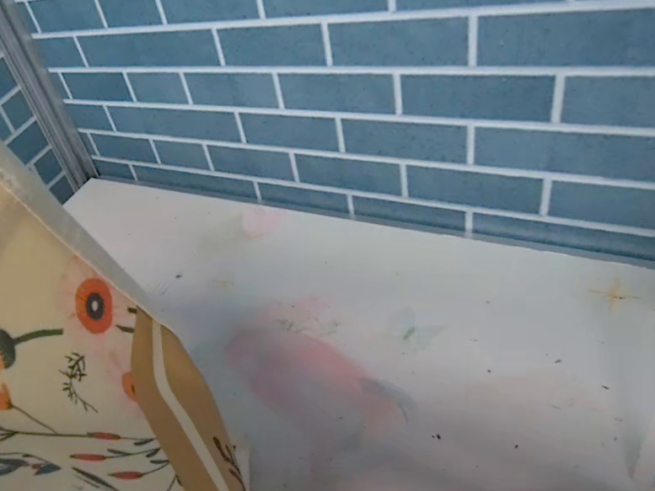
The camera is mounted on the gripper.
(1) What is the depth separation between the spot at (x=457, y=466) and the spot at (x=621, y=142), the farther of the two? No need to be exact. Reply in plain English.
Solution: The depth of the spot at (x=621, y=142) minus the depth of the spot at (x=457, y=466) comes out to 96 millimeters.
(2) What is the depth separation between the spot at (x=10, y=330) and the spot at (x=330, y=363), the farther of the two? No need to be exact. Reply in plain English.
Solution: The depth of the spot at (x=330, y=363) minus the depth of the spot at (x=10, y=330) comes out to 281 millimeters.
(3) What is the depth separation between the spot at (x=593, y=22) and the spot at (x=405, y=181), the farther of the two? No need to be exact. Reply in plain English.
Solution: The depth of the spot at (x=405, y=181) minus the depth of the spot at (x=593, y=22) comes out to 145 millimeters.
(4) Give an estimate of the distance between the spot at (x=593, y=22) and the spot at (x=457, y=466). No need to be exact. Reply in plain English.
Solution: The spot at (x=593, y=22) and the spot at (x=457, y=466) sit about 291 millimeters from each other.
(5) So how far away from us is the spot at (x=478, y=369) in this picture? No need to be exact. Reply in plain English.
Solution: The photo places the spot at (x=478, y=369) at a depth of 454 millimeters.
